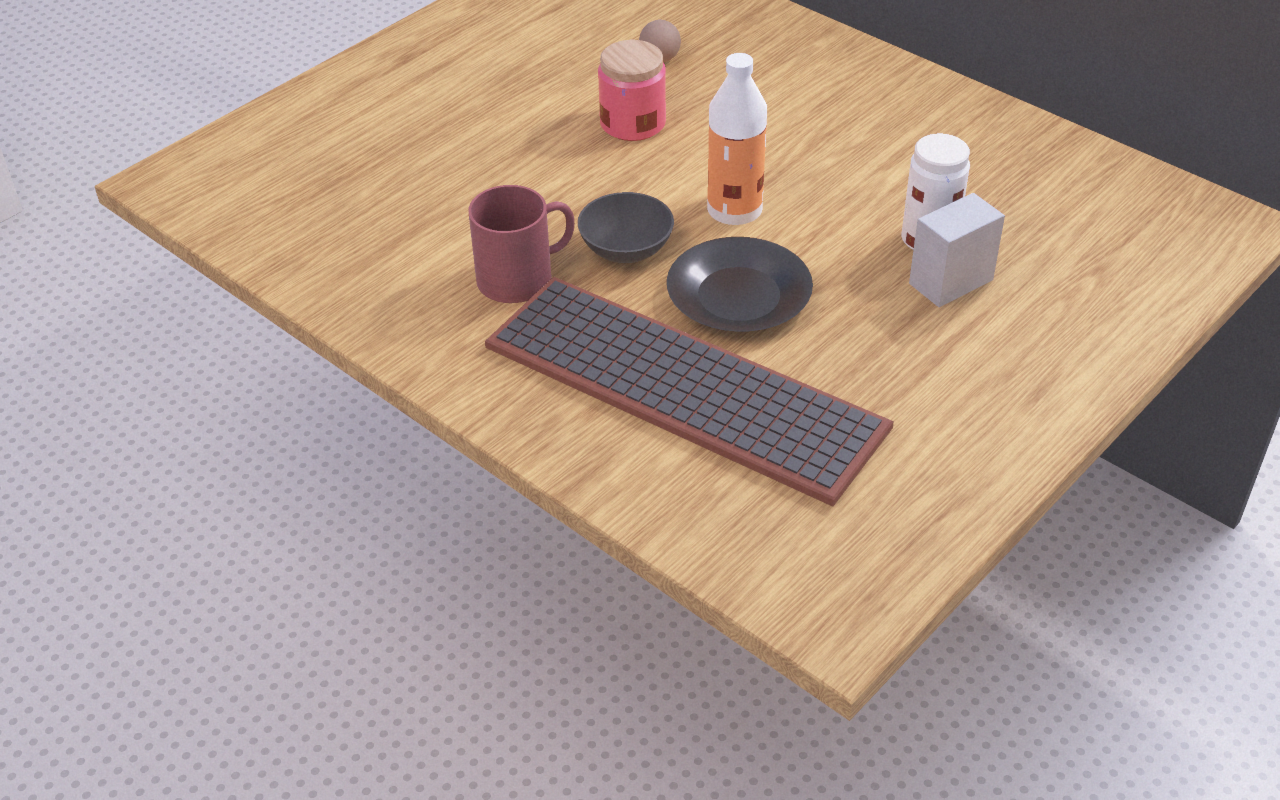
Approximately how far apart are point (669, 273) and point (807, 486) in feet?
1.146

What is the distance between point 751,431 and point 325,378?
1.251m

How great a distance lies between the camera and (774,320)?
1.763 m

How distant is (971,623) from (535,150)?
0.936m

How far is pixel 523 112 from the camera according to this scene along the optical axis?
2.084 m

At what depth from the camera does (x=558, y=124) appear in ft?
6.769

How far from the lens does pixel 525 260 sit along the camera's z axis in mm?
1776

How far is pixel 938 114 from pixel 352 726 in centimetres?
114.5

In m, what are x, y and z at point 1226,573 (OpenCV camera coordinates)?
(0.874, 0.259, 2.377)

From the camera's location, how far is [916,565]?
60.32 inches

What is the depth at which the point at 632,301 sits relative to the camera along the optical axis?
1813 millimetres

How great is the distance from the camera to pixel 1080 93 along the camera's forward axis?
219.5 cm

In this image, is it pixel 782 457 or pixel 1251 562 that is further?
pixel 1251 562

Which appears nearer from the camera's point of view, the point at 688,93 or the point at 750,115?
the point at 750,115

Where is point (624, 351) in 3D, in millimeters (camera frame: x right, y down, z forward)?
(-17, -53, 1733)

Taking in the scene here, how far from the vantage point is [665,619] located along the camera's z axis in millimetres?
2332

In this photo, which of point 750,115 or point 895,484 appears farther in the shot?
point 750,115
